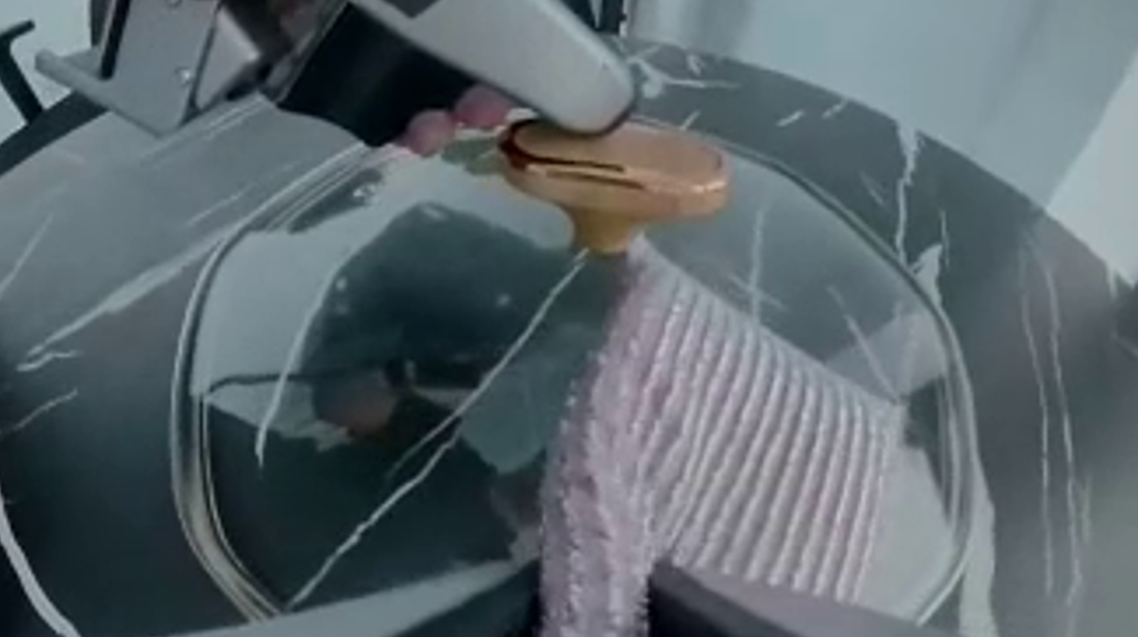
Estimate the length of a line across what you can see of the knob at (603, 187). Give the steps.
Actual size ~ 6.4 cm
Edge pixels: (515, 185), (725, 192)
Apparent size = sqrt((725 - 515)**2 + (192 - 185)**2) = 210 px
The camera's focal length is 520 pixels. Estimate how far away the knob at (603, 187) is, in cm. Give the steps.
Depth = focal length * actual size / apparent size = 520 * 6.4 / 210 = 15.8 cm
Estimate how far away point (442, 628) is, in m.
0.072
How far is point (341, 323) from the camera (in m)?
0.183
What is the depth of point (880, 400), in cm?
19.1
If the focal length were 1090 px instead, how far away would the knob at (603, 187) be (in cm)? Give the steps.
Depth = focal length * actual size / apparent size = 1090 * 6.4 / 210 = 33.2 cm
